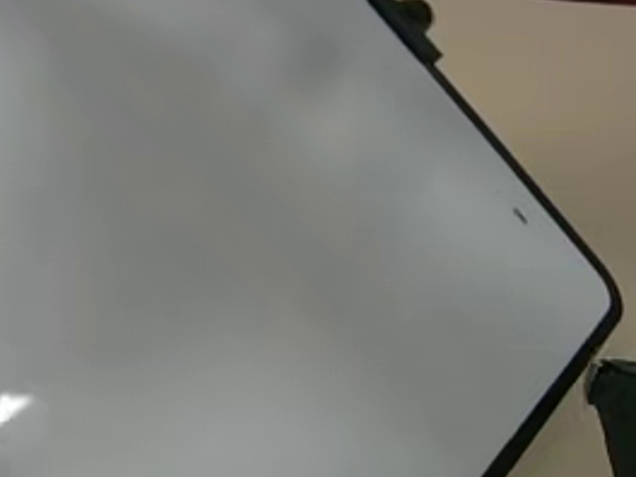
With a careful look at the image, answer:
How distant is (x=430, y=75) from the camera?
299 mm

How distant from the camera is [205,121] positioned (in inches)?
9.08

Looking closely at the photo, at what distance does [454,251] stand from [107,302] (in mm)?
106

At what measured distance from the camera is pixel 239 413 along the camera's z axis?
0.189m

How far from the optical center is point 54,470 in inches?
6.25

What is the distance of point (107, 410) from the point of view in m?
0.171

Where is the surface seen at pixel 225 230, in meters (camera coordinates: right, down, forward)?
(-0.021, -0.002, 0.214)

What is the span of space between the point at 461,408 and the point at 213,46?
10.9cm

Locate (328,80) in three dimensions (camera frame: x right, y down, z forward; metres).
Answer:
(0.002, -0.043, 0.268)

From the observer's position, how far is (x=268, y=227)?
22.3 centimetres

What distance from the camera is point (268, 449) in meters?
0.188

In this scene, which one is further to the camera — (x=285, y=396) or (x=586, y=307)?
(x=586, y=307)

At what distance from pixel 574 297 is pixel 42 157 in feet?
0.508

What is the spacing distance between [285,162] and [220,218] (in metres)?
0.031

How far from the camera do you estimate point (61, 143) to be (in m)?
0.200

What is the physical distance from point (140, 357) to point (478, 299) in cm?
10.2

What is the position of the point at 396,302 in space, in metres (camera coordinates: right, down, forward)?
(0.018, 0.016, 0.234)

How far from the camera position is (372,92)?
0.277 m

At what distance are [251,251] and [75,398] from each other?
0.198ft

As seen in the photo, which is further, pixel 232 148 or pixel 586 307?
pixel 586 307
